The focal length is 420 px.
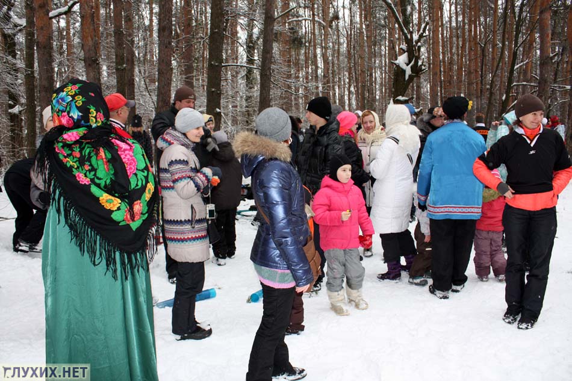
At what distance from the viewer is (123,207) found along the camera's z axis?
2.42 m

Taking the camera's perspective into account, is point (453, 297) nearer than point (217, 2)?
Yes

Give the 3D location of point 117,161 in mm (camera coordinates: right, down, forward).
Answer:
(-961, -168, 2387)

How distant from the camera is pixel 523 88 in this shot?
30.6 meters

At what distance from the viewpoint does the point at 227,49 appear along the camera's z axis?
973 inches

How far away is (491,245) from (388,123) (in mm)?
1975

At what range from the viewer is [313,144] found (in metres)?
4.92

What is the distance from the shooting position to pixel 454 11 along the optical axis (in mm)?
30031

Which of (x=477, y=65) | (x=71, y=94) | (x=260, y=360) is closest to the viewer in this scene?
(x=71, y=94)

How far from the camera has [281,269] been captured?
2.71 m

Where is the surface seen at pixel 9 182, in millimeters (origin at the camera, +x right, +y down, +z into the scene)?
(-4058, -115, 6164)

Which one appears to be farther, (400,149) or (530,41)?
(530,41)

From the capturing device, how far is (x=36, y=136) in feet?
41.9

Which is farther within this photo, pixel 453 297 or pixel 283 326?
pixel 453 297

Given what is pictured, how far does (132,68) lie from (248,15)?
14.8ft

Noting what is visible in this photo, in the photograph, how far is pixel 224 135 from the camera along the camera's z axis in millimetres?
6191

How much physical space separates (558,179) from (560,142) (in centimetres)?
34

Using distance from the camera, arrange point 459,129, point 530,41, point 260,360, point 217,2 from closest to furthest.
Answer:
point 260,360
point 459,129
point 217,2
point 530,41

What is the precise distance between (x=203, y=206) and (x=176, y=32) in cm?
1849

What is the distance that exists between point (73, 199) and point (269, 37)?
9363 millimetres

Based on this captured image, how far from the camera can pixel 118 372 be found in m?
2.42

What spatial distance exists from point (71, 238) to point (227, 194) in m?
3.89

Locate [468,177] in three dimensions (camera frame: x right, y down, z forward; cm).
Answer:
(198, -14, 456)
